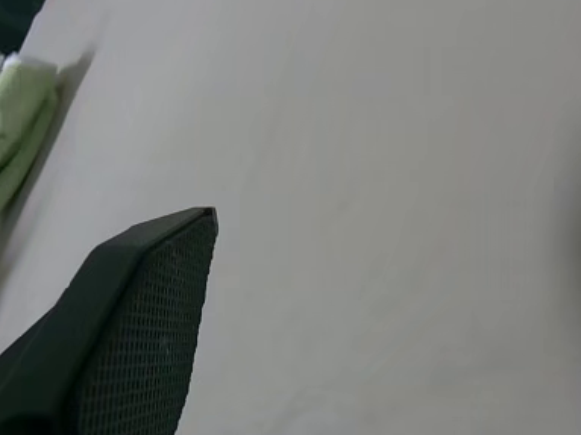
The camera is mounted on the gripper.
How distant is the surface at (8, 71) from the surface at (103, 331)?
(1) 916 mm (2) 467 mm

2

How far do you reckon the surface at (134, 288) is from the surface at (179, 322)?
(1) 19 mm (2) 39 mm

1

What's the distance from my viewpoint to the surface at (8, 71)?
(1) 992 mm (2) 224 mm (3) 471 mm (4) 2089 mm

3

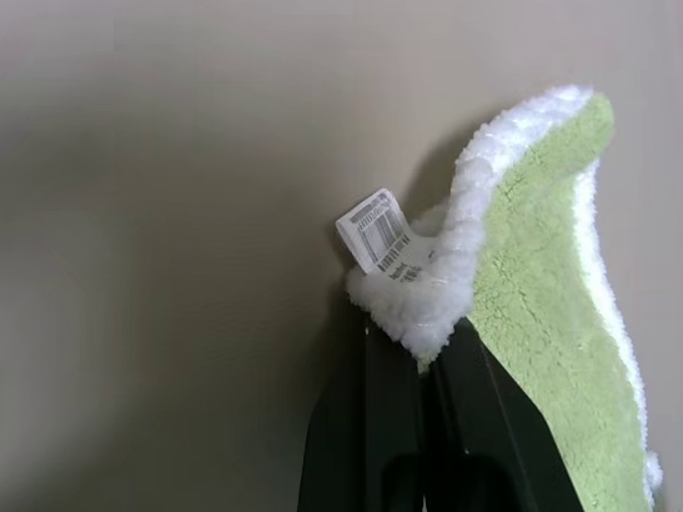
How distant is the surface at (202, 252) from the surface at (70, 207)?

19 mm

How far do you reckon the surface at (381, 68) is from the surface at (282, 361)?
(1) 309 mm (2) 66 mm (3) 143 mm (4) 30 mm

2

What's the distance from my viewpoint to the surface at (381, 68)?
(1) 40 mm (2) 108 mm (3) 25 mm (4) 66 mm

2

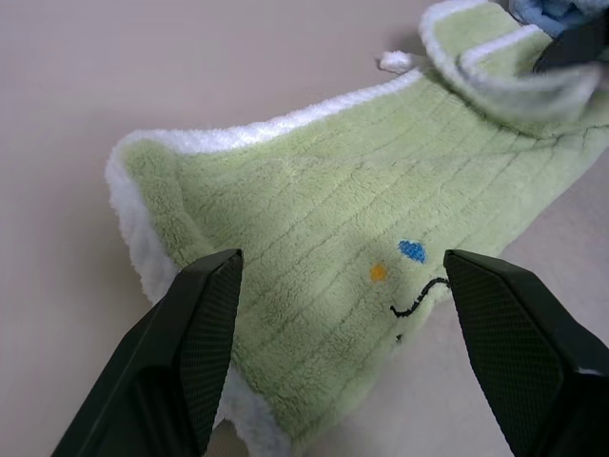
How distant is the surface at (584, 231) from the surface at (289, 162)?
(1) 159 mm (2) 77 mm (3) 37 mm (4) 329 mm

1

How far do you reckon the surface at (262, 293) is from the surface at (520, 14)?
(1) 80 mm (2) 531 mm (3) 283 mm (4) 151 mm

3

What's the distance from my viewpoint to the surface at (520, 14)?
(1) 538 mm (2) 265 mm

2

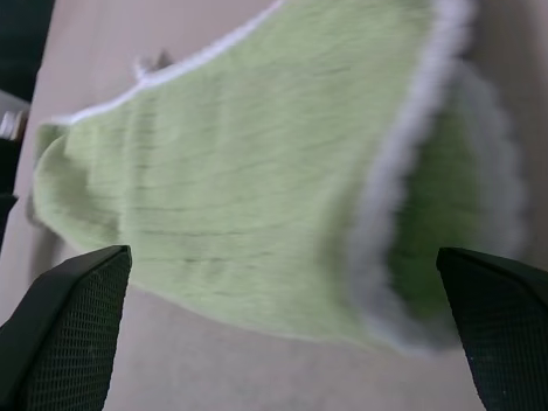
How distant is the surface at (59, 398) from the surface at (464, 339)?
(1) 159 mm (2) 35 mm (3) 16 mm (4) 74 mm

4

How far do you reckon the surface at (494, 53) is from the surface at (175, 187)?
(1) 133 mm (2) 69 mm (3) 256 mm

1

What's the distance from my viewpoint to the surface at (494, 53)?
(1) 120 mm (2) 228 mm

1

